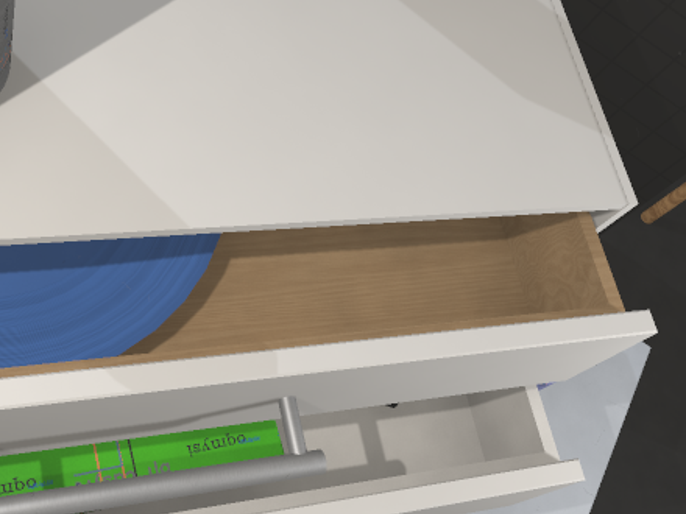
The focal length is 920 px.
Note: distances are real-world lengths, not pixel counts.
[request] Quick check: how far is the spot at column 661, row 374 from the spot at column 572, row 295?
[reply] ~56.7 inches
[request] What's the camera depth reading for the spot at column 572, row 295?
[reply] ~19.3 inches
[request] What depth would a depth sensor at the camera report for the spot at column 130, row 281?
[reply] ~17.0 inches
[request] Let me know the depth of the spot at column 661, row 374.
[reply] ~71.9 inches
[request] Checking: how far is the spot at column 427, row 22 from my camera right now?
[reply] ~18.6 inches
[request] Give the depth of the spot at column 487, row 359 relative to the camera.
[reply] ~16.7 inches
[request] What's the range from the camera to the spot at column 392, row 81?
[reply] ~17.6 inches
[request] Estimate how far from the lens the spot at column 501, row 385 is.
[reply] ~19.3 inches
